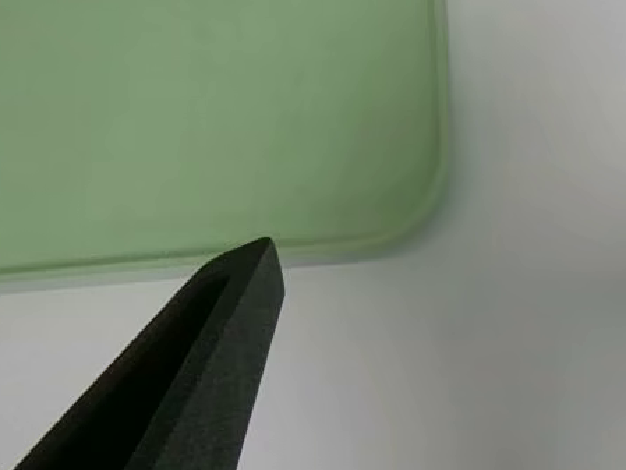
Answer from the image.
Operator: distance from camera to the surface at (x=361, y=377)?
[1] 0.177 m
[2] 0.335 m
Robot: 2
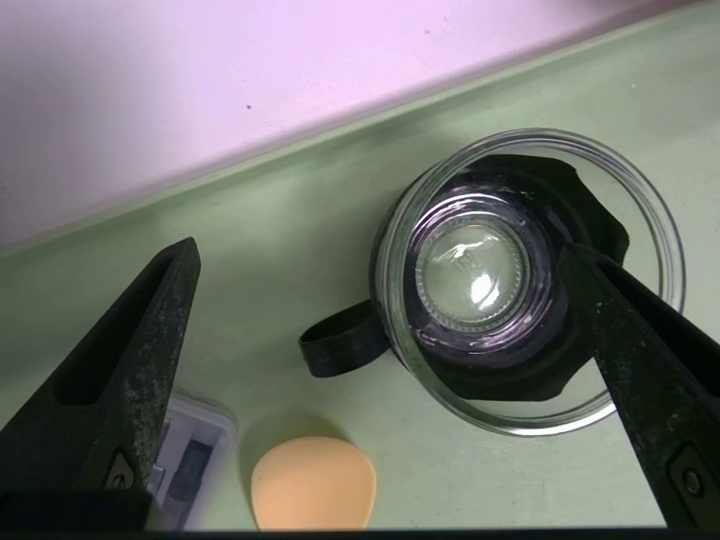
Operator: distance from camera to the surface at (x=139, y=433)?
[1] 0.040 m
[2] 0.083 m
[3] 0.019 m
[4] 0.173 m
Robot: 2
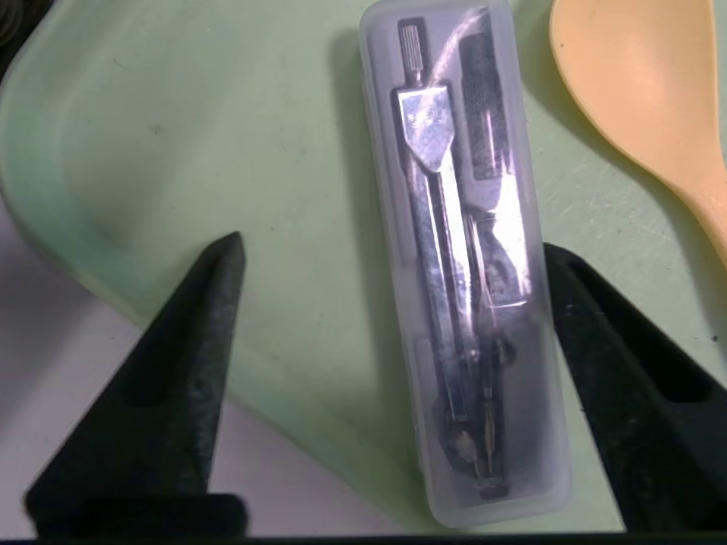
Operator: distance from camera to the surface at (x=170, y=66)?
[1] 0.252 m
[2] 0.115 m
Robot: 2
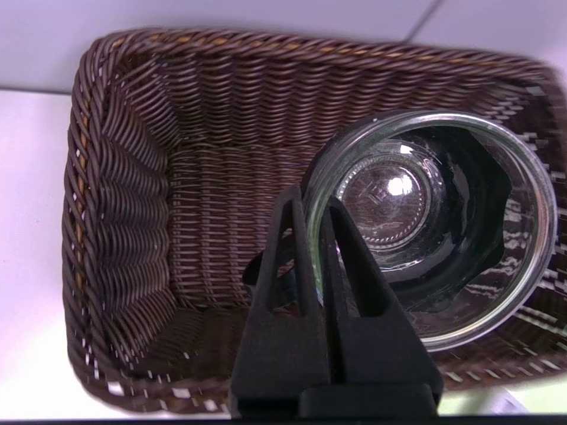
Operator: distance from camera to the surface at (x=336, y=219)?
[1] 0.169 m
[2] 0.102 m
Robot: 2
